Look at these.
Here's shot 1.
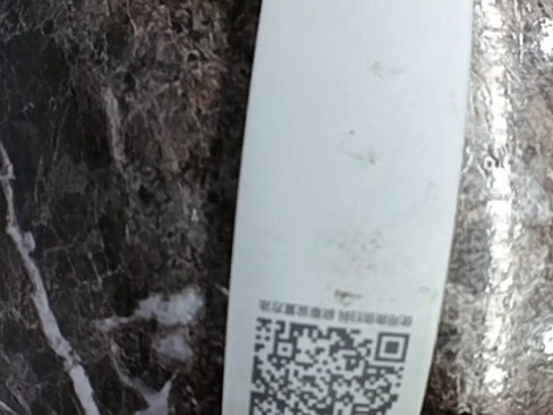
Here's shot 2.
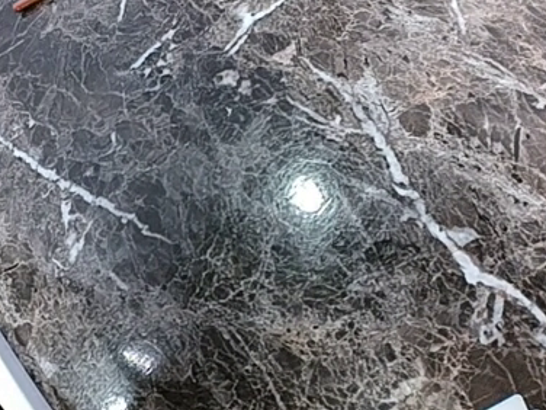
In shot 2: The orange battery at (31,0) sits forty centimetres from the camera.
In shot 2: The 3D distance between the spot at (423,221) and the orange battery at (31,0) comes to forty centimetres.
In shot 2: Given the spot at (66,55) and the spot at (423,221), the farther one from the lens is the spot at (66,55).
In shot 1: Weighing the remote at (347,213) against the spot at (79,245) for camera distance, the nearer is the remote at (347,213).
